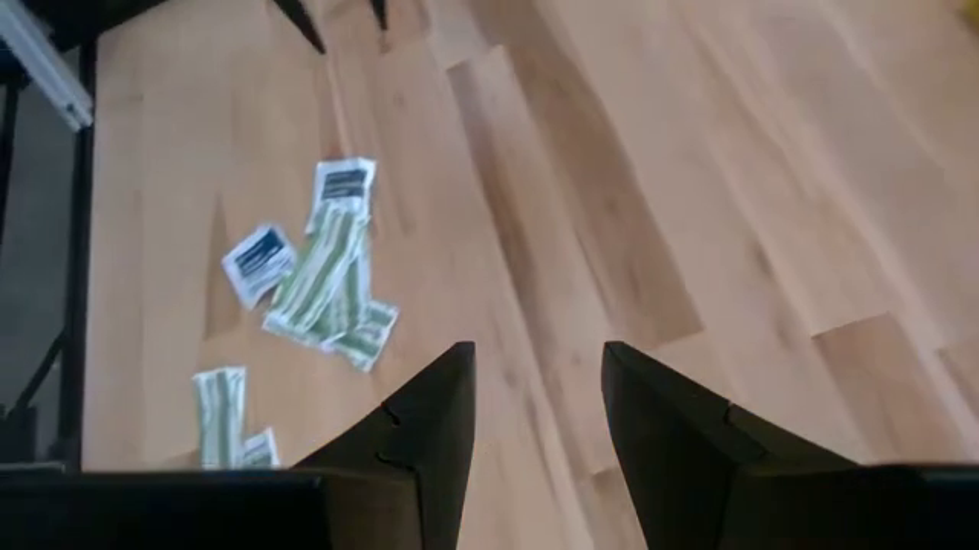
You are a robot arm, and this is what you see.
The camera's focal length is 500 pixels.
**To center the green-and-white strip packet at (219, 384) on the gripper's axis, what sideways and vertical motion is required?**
Left 19.0 centimetres and down 12.3 centimetres.

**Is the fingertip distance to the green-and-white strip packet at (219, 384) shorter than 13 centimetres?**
No.

